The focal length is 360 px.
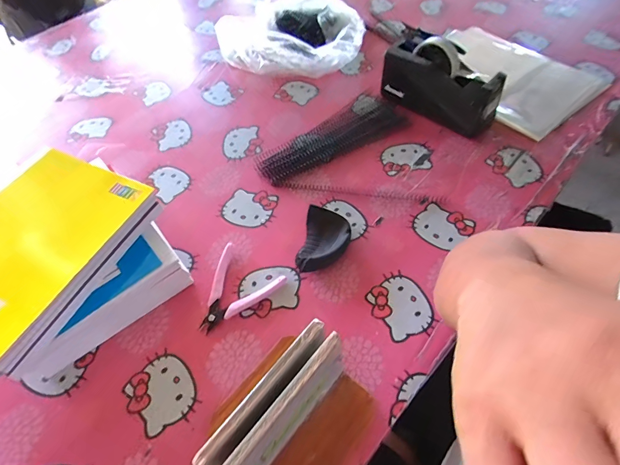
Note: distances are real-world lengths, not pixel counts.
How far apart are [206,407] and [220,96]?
579mm

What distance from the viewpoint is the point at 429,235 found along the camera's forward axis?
0.515m

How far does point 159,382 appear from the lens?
42.1cm

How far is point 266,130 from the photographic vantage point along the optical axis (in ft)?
2.148

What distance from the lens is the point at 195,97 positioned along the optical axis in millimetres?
738

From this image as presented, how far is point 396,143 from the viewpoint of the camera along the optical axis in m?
0.616

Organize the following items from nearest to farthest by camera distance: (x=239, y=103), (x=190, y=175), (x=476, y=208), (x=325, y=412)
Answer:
(x=325, y=412) → (x=476, y=208) → (x=190, y=175) → (x=239, y=103)

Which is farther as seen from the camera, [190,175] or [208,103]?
[208,103]

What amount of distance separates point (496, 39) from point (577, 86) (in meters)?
0.191

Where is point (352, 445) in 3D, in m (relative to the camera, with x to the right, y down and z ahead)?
(0.045, 0.224, 0.375)

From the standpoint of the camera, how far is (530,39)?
0.787 meters

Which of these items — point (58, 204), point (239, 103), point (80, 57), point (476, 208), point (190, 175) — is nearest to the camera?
point (58, 204)

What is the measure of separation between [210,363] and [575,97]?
0.824 m

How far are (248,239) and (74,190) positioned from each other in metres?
0.237

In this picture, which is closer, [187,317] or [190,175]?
[187,317]

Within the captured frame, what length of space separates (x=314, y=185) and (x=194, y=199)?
7.62 inches

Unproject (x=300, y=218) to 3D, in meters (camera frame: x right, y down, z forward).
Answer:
(-0.015, -0.022, 0.547)

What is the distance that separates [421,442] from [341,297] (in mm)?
288

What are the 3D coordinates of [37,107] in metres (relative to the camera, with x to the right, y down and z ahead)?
(-0.578, -0.265, 0.754)

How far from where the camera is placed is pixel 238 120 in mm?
681

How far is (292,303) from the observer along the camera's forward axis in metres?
0.466

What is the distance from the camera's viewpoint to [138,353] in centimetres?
44.1

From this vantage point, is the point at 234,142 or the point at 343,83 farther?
the point at 343,83
